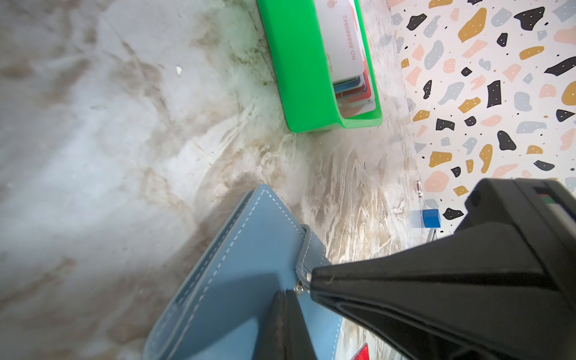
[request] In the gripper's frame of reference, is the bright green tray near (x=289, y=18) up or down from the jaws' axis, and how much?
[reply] 4.6 in up
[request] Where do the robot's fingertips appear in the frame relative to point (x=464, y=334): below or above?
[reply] above
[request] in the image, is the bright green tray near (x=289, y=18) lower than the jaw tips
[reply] no
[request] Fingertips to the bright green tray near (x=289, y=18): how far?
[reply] 5.7 in
